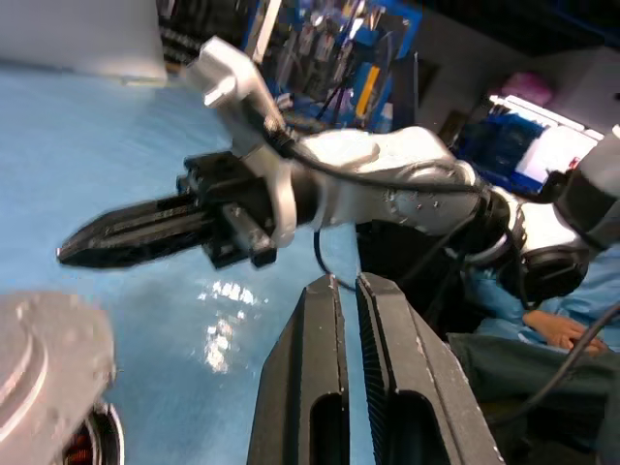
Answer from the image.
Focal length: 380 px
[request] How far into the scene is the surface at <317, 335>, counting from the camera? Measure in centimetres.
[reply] About 7.3 centimetres from the camera.
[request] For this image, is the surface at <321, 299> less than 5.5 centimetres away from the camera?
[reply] No.
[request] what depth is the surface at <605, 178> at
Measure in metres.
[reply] The camera is 0.273 metres from the surface at <605, 178>.
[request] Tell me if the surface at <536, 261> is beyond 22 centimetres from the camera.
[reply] Yes.
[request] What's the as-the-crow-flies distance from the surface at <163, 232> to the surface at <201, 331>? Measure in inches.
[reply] Around 5.3 inches, point to point.
